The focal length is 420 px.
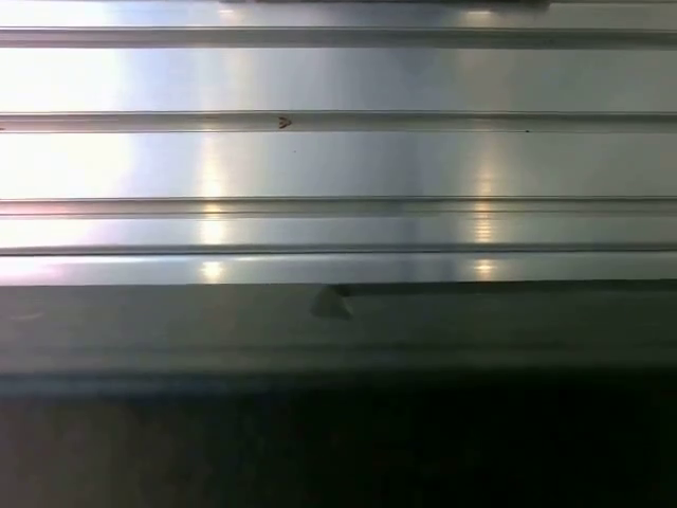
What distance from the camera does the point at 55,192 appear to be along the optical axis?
0.647ft

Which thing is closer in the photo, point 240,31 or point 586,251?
point 240,31

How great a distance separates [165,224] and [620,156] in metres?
0.240

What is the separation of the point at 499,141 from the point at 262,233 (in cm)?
13.1

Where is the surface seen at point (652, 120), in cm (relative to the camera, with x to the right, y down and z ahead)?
(15.7, -6.9, 20.6)

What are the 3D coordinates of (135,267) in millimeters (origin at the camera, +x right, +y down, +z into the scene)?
(-106, 5, 222)

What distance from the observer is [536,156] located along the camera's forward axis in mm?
217

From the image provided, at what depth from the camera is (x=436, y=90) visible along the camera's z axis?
19.9 centimetres

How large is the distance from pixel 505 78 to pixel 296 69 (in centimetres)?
10.0

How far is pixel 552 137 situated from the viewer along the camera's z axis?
0.214 meters

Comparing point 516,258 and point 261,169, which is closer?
point 261,169

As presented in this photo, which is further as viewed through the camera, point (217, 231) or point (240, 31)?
point (217, 231)

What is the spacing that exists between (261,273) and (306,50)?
0.373 ft

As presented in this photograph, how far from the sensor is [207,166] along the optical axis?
20.0cm

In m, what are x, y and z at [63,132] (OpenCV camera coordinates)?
(-0.128, -0.059, 0.195)

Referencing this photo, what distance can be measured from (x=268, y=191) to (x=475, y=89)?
0.111 meters

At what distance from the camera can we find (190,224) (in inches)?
8.57

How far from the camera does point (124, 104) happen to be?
195 millimetres

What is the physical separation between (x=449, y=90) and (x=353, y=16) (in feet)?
0.186

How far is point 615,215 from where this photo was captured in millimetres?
230

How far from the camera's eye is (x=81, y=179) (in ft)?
0.646
